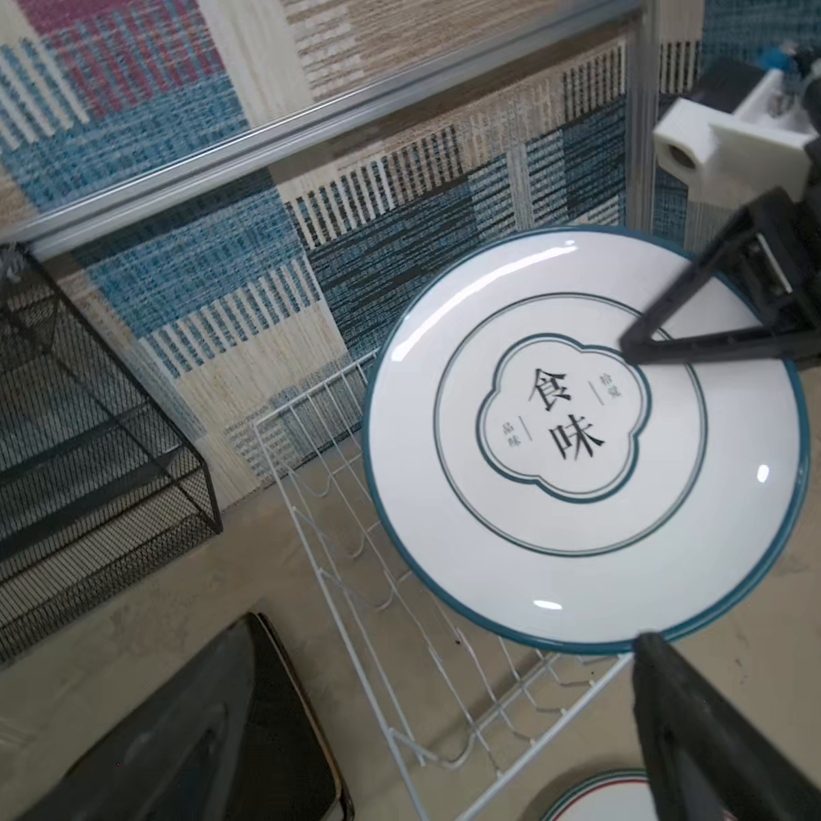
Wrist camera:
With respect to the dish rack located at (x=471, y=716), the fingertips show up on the left side of the frame.
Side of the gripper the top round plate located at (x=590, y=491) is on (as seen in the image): right
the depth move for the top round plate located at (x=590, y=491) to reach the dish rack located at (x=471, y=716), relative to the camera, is farther
